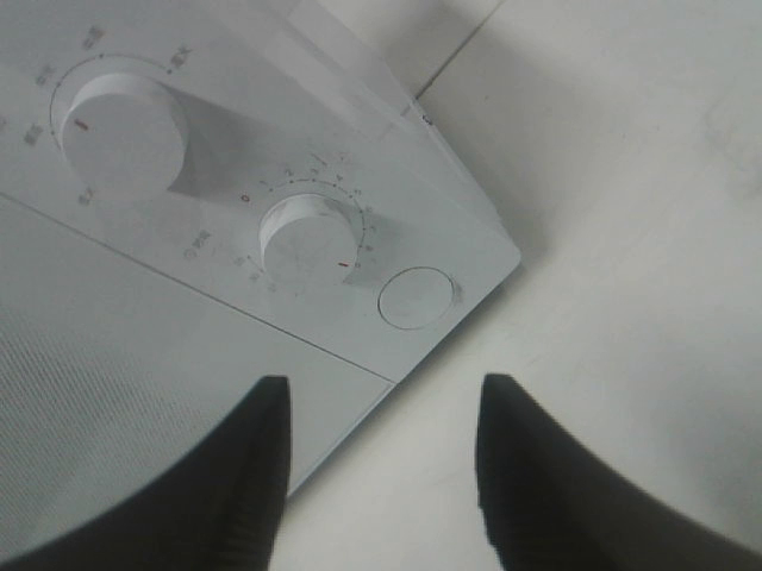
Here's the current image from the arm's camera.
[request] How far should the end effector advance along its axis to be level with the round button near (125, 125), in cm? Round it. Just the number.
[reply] 9
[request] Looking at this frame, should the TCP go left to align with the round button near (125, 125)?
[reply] Yep
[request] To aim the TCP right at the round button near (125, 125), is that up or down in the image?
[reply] up
